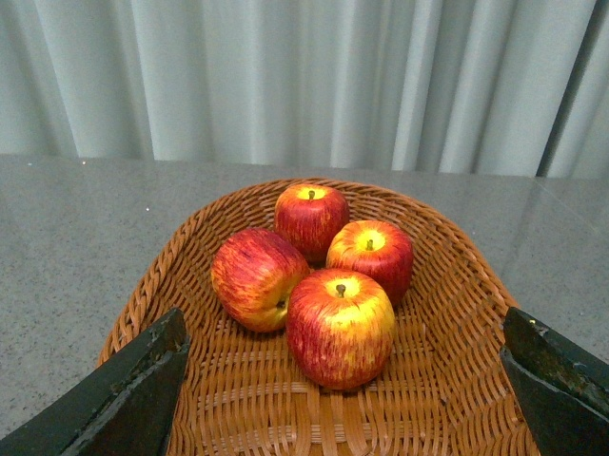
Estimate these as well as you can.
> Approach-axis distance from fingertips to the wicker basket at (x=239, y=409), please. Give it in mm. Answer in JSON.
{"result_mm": 72}
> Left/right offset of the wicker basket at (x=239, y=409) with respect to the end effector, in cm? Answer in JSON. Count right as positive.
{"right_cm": -4.9}
